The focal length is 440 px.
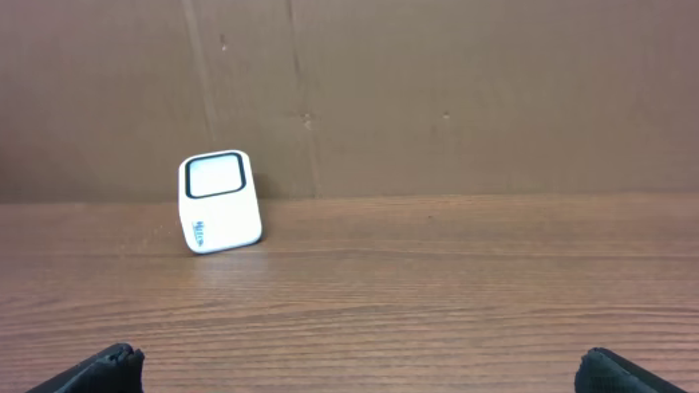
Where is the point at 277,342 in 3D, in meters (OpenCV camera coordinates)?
(-0.061, 0.126, 0.375)

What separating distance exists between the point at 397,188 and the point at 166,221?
1.097ft

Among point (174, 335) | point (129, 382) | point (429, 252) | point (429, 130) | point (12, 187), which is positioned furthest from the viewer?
point (12, 187)

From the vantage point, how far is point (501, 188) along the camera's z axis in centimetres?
60.7

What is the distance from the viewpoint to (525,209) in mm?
559

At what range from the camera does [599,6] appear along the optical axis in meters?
0.497

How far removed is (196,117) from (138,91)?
0.299 ft

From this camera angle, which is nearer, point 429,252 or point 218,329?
point 218,329

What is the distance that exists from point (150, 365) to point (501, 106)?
0.490 m

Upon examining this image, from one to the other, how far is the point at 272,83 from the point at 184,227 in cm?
23.0

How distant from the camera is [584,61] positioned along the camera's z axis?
1.716 ft

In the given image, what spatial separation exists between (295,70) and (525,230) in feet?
1.191

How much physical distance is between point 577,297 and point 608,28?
329mm

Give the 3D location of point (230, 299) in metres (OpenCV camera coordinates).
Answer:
(-0.119, 0.104, 0.441)

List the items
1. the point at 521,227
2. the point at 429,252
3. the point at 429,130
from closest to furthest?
the point at 429,252
the point at 521,227
the point at 429,130

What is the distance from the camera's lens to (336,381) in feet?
1.078

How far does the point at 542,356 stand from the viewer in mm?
330

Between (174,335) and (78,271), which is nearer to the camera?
(174,335)

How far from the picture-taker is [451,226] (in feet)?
1.771

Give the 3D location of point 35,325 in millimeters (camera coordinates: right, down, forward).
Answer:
(-307, 126, 435)

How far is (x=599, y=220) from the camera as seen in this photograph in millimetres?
513

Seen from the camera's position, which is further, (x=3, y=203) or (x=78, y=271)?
(x=3, y=203)

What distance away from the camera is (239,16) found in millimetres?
580
